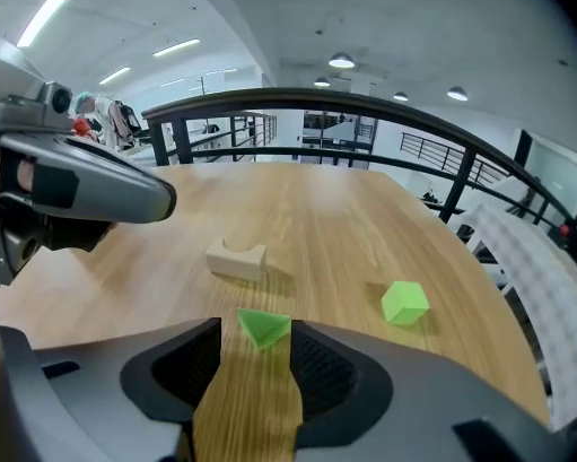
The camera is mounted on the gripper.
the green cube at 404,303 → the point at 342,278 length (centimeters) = 7.0
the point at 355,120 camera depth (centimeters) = 594.0
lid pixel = No lid visible
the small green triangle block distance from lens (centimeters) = 12.9
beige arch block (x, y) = 236,260
